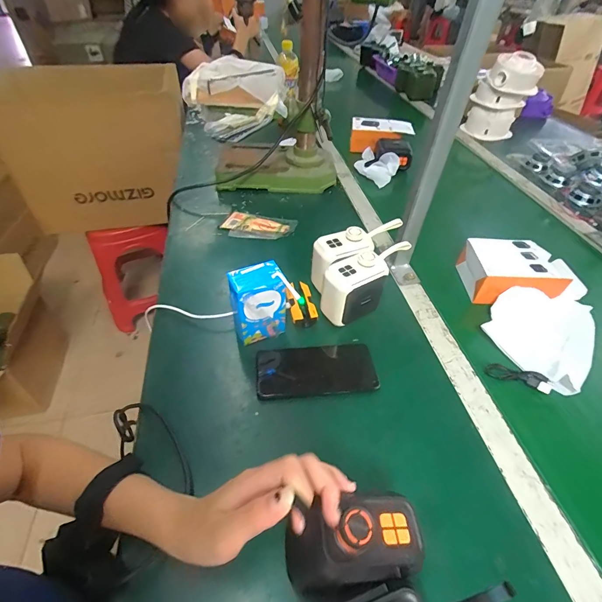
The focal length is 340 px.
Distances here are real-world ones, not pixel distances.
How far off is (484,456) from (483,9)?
483mm

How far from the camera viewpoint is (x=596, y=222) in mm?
746

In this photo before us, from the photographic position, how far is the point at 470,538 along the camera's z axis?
0.329 meters

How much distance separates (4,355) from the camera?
1138 millimetres

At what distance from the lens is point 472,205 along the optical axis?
1188mm

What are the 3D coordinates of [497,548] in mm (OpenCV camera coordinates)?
(187, 236, 325)

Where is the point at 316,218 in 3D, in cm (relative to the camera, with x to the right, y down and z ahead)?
(3.2, -17.5, 72.0)

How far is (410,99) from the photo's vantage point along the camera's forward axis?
138.0 centimetres

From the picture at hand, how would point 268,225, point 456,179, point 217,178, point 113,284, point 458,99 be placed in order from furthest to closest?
1. point 113,284
2. point 456,179
3. point 217,178
4. point 268,225
5. point 458,99

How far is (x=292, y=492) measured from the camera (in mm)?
223

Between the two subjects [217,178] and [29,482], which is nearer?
[29,482]

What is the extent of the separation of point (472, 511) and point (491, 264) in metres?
0.357

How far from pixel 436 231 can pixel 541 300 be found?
0.789 meters

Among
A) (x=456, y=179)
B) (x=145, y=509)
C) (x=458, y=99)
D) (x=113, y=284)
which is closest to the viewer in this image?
(x=145, y=509)

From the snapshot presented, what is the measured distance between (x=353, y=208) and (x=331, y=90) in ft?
4.860

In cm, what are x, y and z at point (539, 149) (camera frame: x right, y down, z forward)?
(65.5, -41.7, 93.9)

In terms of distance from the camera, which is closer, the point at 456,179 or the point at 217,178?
the point at 217,178

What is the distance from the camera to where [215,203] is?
2.565 feet

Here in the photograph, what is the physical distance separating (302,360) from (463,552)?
0.314 meters

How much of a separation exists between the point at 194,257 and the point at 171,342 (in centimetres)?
20.8

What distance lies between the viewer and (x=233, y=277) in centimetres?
42.9

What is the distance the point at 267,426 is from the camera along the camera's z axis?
0.401 m

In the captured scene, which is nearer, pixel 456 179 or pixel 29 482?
pixel 29 482
